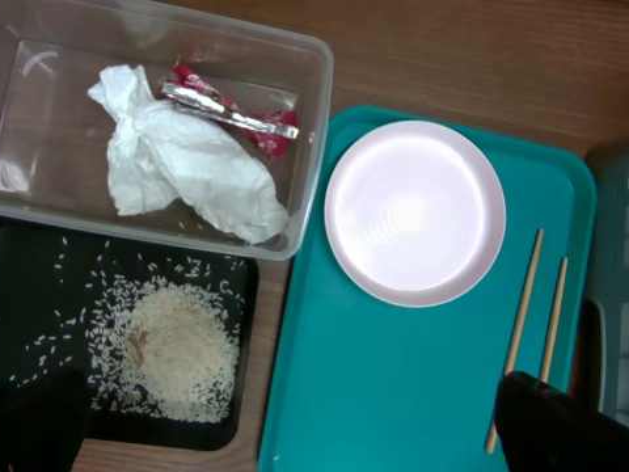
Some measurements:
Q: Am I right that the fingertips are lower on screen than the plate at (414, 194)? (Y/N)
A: Y
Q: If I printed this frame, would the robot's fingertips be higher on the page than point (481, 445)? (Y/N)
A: Y
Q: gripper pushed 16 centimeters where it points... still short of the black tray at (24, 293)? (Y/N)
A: Y
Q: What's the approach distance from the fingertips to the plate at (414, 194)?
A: 34.8 centimeters
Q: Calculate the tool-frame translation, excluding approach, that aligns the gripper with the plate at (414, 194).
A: right by 12.3 centimeters; down by 8.3 centimeters
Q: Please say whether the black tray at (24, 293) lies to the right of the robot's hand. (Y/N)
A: N
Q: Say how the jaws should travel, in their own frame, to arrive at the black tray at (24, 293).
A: left by 26.3 centimeters; down by 15.5 centimeters; forward by 27.1 centimeters
